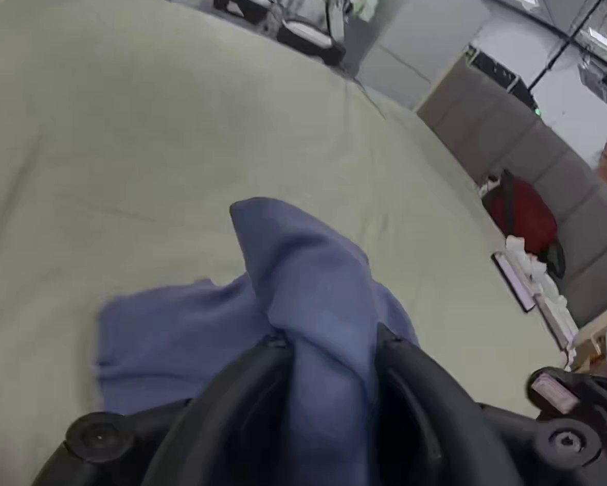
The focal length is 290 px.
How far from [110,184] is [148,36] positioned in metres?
0.398

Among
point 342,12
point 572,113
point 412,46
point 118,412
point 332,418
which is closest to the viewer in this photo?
point 332,418

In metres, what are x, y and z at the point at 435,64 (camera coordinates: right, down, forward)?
(1.491, -2.025, 2.680)

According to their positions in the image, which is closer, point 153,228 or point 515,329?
point 153,228

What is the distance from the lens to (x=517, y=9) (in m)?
4.213

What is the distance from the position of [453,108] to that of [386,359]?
48.48 inches

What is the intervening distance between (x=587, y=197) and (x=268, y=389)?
3.290 ft

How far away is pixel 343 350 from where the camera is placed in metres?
0.090

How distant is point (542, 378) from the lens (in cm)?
16.8

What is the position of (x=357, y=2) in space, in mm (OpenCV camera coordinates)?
(539, -2624, 2431)

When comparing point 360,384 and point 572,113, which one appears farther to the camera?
point 572,113

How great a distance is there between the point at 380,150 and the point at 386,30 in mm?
2735

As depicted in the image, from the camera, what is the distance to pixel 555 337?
0.514 m

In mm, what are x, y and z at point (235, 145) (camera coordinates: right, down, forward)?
(-86, -118, 346)

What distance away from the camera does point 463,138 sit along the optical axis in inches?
38.07

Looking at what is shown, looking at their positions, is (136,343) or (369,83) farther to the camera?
(369,83)

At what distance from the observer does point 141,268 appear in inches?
7.75

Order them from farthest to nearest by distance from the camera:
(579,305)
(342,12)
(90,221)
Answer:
1. (342,12)
2. (579,305)
3. (90,221)

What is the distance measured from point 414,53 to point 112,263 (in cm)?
345.2

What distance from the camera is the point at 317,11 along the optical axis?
2.637 metres

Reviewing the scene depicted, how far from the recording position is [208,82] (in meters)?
0.411

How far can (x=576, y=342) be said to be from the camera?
1.800ft

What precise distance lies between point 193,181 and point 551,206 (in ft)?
3.188
